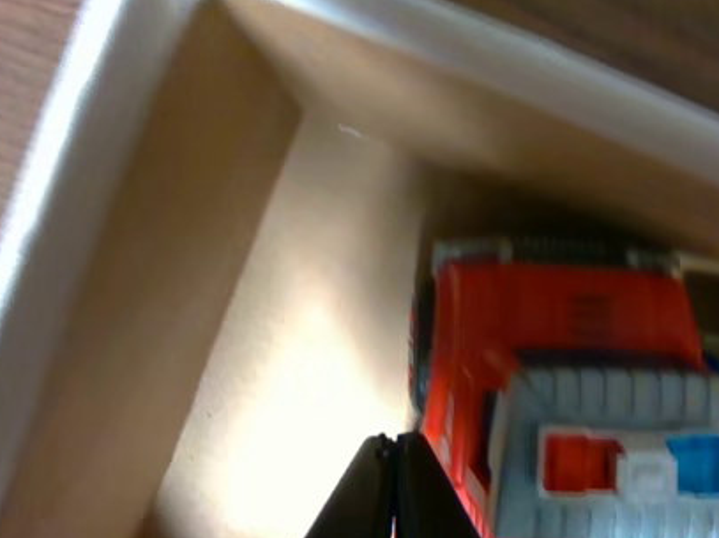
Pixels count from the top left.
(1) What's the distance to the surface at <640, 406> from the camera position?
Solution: Estimated at 9.5 cm.
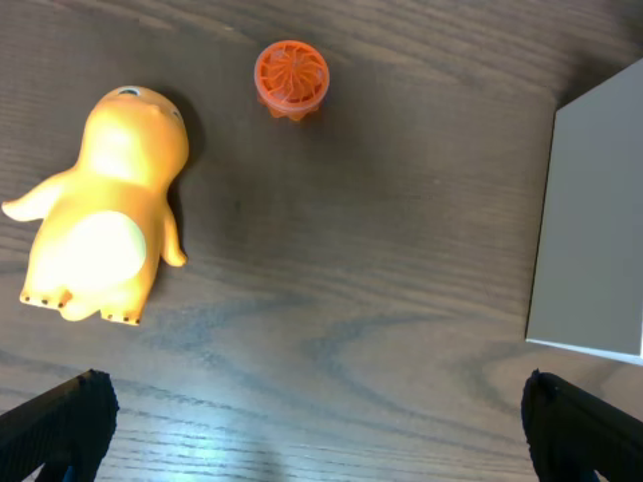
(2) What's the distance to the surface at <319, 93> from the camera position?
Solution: Estimated at 30.1 cm.
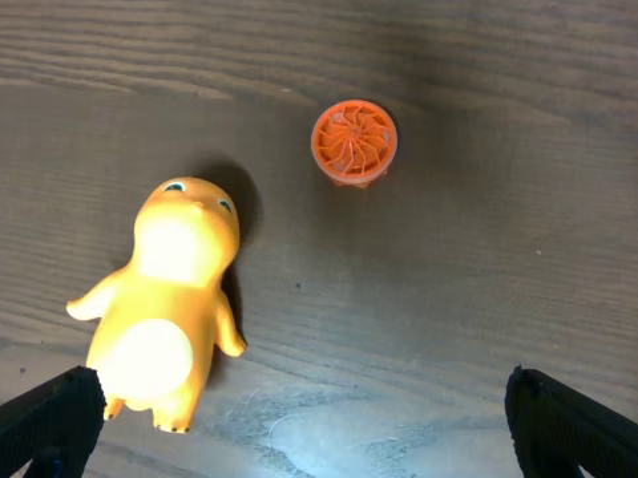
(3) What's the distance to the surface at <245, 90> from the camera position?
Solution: Estimated at 29.8 cm.
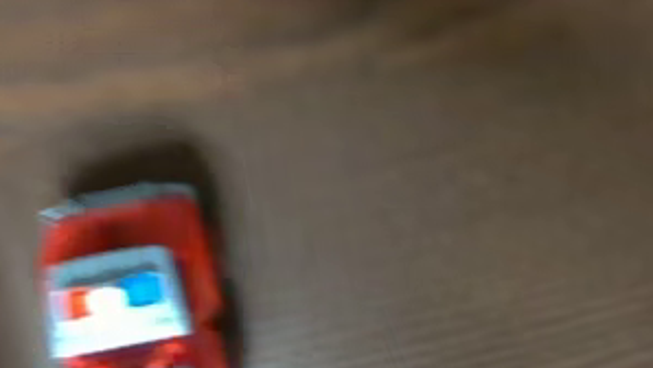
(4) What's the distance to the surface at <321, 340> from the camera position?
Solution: Estimated at 27.8 cm.
